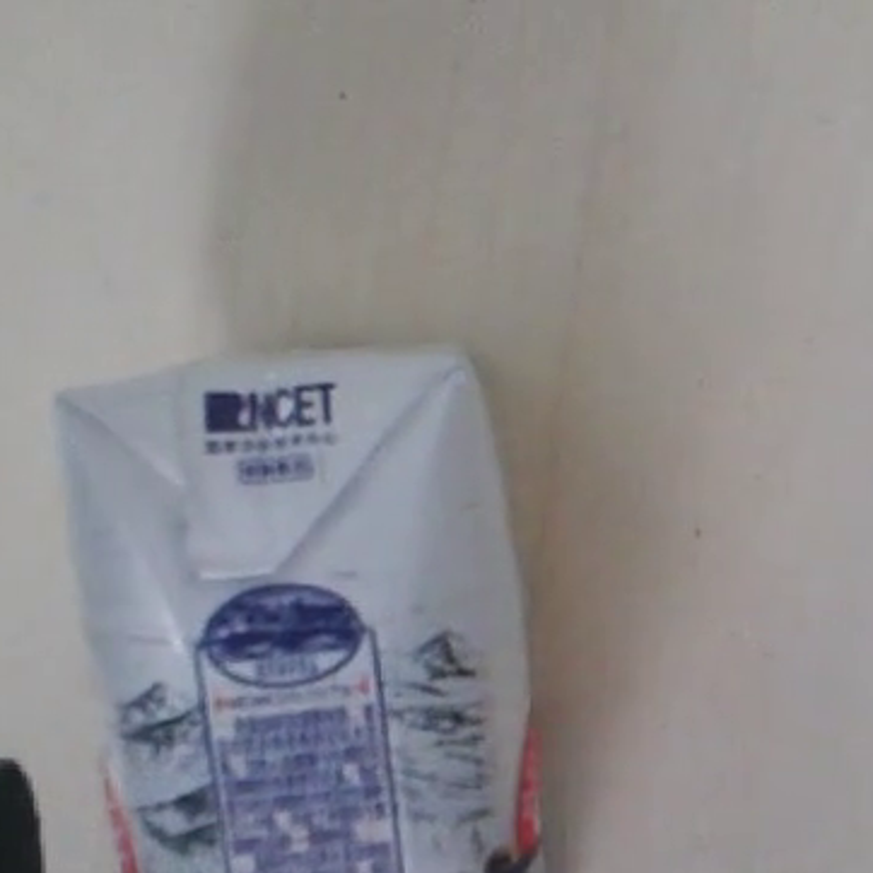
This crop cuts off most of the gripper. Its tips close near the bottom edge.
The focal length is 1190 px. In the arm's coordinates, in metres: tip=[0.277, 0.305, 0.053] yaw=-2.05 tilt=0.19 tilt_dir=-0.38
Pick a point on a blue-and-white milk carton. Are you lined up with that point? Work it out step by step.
Blue-and-white milk carton: pixel (307, 823)
Going straight down, the gripper lands at: (529, 797)
Error right in the image ≈ -0.024 m
Error up in the image ≈ 0.000 m
Image right, in the arm's axes = (cos(yaw), sin(yaw)) = (cos(-2.05), sin(-2.05)) = (-0.461, -0.887)
Image up, in the arm's axes = (-sin(yaw), cos(yaw)) = (0.887, -0.461)
Move = error right * image right + error up * image up = -0.024 * (-0.461, -0.887) + 0.000 * (0.887, -0.461) = (0.011, 0.021) m
Goal = tip + move = (0.277, 0.305) + (0.011, 0.021) = (0.288, 0.326) m
Distance to move = sqrt(0.011^2 + 0.021^2) = 0.024 m
Lined up (within 0.02 m)? 0.024 >= 0.02, so no
